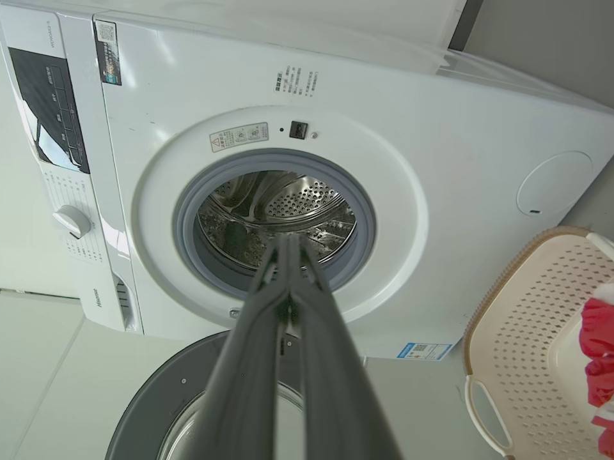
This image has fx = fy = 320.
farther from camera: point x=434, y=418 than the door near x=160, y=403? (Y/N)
Y
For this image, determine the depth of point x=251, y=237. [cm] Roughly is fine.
Approx. 93cm
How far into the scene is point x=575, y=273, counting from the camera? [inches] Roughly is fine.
Approx. 19in
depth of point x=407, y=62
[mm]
Approx. 407mm
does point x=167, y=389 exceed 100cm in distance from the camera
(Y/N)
N
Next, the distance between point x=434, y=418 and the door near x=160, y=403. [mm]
Approx. 707mm
